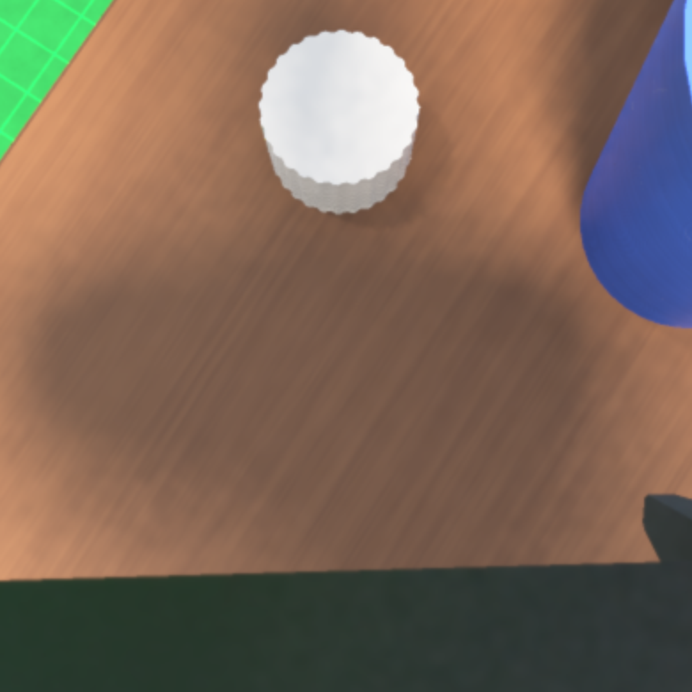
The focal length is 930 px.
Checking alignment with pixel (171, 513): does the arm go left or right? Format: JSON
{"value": "left"}

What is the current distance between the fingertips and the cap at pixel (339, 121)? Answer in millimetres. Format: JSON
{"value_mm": 120}

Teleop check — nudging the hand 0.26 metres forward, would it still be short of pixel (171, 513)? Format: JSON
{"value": false}

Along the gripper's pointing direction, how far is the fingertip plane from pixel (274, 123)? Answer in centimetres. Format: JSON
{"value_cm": 11.3}

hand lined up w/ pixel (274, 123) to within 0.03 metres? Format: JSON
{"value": false}

